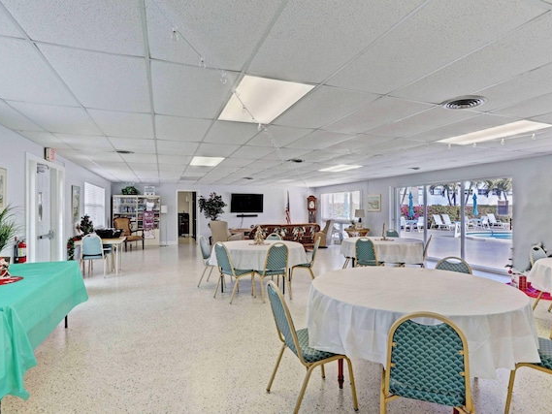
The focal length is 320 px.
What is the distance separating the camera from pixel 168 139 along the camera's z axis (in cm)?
483

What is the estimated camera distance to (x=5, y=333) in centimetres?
202

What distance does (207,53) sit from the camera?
2.17m

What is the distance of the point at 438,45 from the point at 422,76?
1.62ft

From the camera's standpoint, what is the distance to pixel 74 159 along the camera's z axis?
266 inches

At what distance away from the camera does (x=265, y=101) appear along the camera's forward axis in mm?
3237

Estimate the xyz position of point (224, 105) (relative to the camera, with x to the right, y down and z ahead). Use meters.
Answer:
(-0.52, -1.02, 3.27)

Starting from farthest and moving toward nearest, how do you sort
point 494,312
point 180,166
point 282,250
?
point 180,166 > point 282,250 > point 494,312

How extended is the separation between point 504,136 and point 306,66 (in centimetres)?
371

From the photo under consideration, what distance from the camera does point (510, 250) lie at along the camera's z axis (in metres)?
6.94

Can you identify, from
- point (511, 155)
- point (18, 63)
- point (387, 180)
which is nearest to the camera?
point (18, 63)

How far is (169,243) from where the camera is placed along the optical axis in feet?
41.9

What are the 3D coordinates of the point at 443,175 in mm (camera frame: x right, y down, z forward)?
(4346, -804, 8322)

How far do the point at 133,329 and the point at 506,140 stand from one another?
18.6 feet

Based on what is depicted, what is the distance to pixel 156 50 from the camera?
83.9 inches

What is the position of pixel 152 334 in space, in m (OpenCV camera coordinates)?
(-1.37, 1.41, 3.64)

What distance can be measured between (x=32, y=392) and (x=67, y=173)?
5.29 metres

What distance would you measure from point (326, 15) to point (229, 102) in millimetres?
1681

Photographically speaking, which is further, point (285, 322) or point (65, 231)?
point (65, 231)

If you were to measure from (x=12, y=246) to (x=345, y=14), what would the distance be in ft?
16.1

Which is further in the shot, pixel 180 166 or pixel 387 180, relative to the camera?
pixel 387 180

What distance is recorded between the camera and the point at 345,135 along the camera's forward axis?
14.8 ft

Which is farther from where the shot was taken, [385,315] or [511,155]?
[511,155]
